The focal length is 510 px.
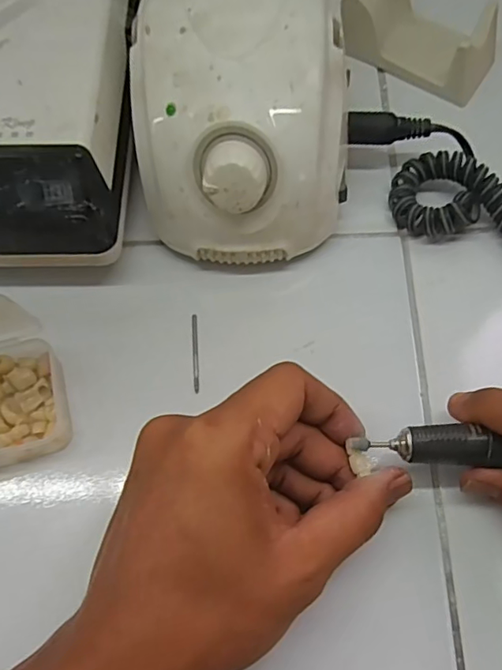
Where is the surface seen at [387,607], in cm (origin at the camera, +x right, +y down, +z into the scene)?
(6.0, 12.1, 20.7)

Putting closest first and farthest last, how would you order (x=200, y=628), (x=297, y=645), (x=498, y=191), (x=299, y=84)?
(x=200, y=628) < (x=297, y=645) < (x=299, y=84) < (x=498, y=191)

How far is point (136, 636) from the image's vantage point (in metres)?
0.157

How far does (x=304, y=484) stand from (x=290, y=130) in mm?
158

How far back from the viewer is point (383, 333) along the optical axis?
0.272 m

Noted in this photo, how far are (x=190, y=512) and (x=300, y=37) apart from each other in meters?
0.214

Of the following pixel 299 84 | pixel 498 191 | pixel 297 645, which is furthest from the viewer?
pixel 498 191

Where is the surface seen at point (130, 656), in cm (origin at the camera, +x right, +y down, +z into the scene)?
(-3.9, 10.4, 15.5)

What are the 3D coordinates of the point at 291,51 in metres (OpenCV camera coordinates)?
(0.020, -0.122, 0.253)

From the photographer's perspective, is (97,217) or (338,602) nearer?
(338,602)

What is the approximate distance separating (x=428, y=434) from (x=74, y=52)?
238 mm

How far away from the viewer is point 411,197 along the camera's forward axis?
0.295 m

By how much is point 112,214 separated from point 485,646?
266 mm

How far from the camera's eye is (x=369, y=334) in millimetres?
273

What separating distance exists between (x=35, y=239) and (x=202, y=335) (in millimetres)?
87

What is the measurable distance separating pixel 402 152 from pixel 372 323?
0.117 m

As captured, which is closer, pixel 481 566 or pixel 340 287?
pixel 481 566

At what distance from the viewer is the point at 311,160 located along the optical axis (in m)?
0.256

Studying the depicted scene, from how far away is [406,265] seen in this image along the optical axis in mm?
289

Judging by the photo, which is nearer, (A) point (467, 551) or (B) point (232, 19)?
(A) point (467, 551)

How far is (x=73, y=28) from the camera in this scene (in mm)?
279

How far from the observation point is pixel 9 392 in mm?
264

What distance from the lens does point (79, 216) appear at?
0.251 m
